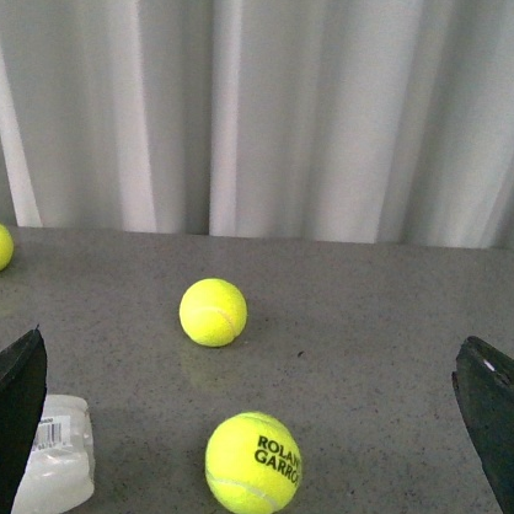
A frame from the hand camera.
Tell me how to nudge the arm so it's aiming right at the tennis can seen at (60,465). (Unit: cm) A rough figure will do. Tell me briefly. You'd go 10cm left and 23cm down.
What's the along-axis gap between the gripper tips and the tennis can seen at (60,465)? (Unit: cm) A rough figure will do. Tell me briefly. The tennis can seen at (60,465) is 13cm ahead.
